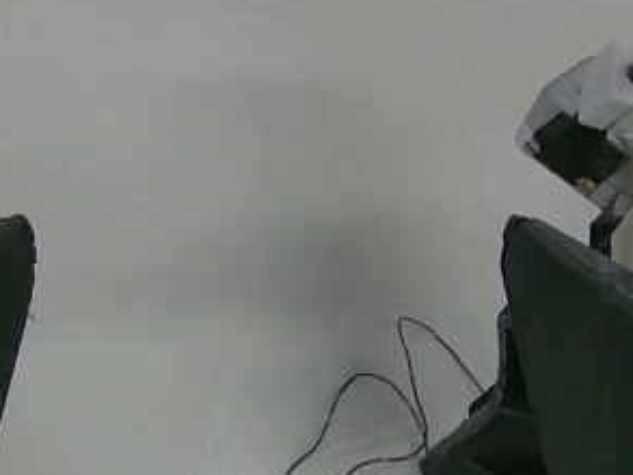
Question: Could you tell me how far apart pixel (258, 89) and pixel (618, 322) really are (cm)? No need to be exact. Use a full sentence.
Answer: Measured in 3D, the distance from pixel (258, 89) to pixel (618, 322) is 38 cm.

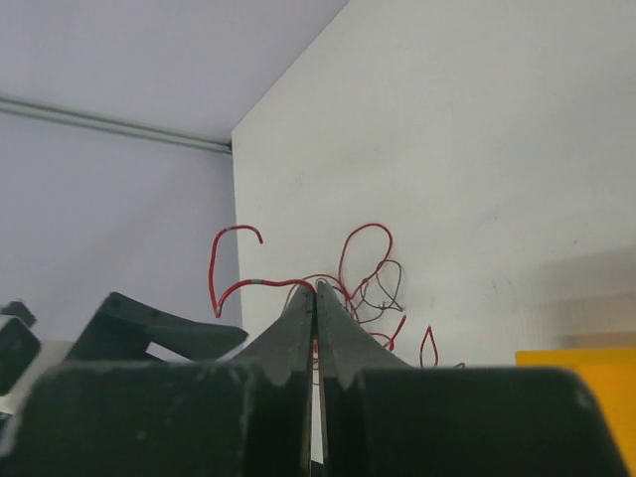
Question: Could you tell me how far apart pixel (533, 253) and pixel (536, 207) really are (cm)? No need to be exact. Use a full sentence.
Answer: Measured in 3D, the distance from pixel (533, 253) to pixel (536, 207) is 4 cm.

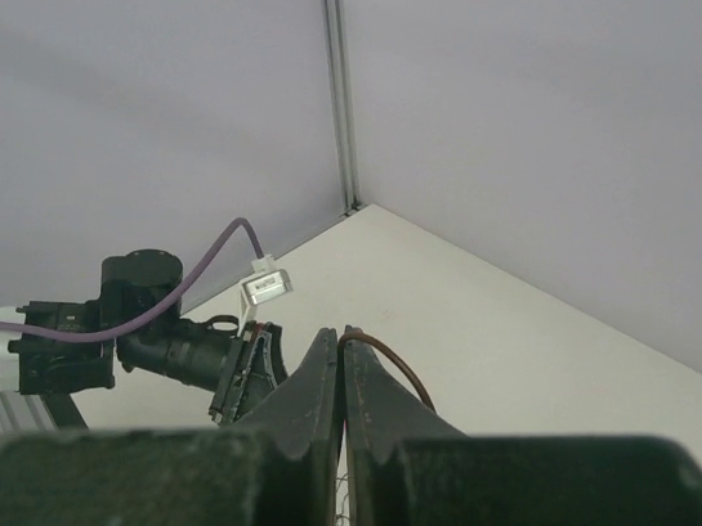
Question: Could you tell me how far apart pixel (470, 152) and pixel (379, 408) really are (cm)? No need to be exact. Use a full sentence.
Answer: Measured in 3D, the distance from pixel (470, 152) to pixel (379, 408) is 82 cm.

